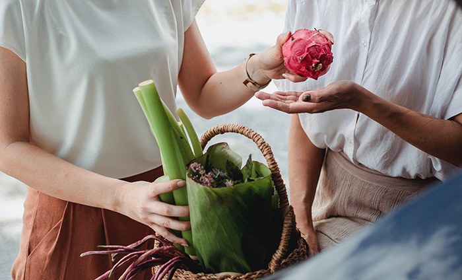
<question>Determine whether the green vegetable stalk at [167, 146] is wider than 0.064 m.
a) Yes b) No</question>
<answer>b</answer>
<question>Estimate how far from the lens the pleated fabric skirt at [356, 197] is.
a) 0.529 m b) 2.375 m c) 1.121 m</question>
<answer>c</answer>
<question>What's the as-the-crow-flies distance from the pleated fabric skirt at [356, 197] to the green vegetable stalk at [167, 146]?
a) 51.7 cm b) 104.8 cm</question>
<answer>a</answer>
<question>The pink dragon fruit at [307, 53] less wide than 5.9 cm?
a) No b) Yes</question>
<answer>a</answer>
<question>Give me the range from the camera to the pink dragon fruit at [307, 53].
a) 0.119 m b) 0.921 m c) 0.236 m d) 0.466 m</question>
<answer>b</answer>
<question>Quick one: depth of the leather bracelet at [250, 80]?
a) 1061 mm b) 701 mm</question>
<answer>a</answer>
